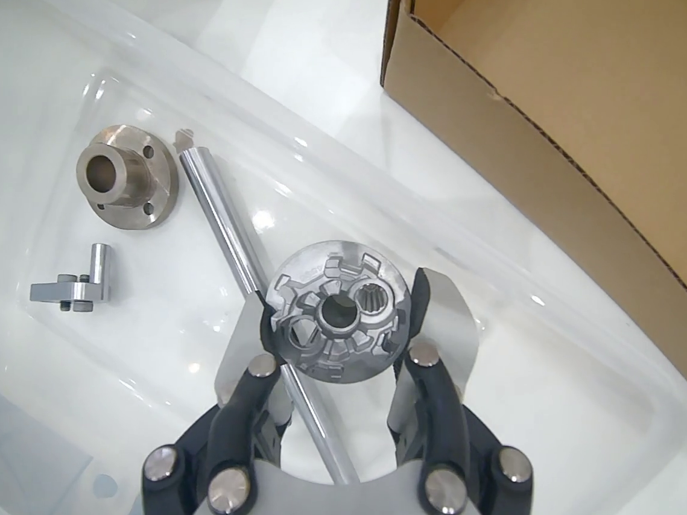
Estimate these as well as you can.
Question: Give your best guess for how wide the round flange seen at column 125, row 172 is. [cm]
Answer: 4.8

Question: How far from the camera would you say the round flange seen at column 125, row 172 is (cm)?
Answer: 14.3

